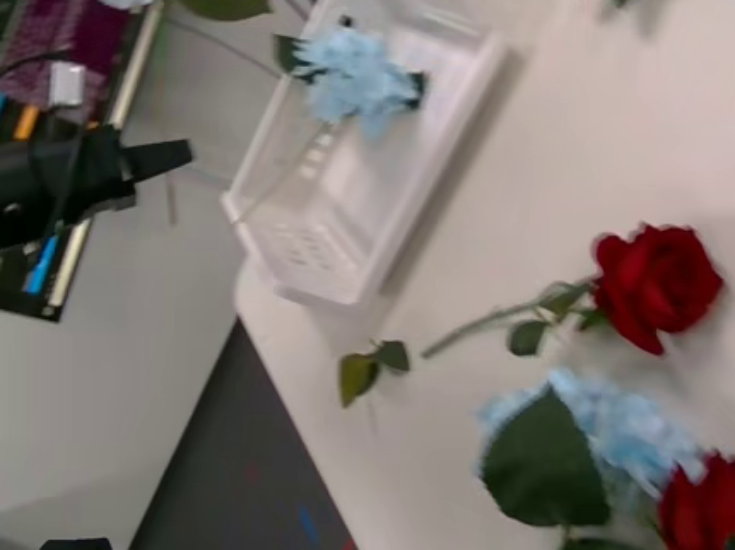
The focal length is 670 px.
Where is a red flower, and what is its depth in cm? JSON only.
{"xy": [648, 282], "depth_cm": 41.9}
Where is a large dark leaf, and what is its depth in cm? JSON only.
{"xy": [542, 465], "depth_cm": 41.4}
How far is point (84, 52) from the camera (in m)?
2.004
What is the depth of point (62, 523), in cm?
281.7
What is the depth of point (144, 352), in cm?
270.8
